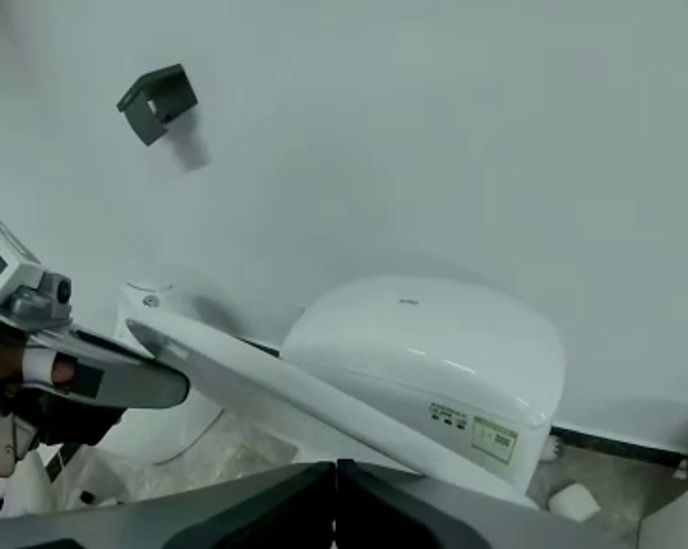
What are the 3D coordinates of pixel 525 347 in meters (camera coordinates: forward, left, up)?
(0.268, -0.196, -0.072)

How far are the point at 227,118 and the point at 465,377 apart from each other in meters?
0.660

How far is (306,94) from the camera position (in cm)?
46.8

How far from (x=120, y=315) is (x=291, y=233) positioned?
34.25 inches

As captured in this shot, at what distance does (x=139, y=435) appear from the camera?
30.21 inches

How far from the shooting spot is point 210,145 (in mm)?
640

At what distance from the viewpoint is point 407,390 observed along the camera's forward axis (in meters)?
0.306

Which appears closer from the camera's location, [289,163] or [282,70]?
[282,70]

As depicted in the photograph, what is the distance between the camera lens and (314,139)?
20.40 inches

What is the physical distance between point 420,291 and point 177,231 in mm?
945

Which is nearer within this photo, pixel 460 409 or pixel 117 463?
pixel 460 409

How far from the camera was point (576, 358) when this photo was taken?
486 mm

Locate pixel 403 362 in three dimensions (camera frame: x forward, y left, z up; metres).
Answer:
(0.290, -0.065, -0.093)

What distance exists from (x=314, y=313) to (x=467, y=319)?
0.213 m

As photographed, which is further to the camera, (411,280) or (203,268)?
(203,268)

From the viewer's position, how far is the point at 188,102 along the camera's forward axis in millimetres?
580

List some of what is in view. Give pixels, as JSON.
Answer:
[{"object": "lid", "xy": [299, 385]}, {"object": "small dark bracket", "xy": [156, 103]}]

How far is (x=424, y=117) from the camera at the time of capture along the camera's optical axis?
406 mm
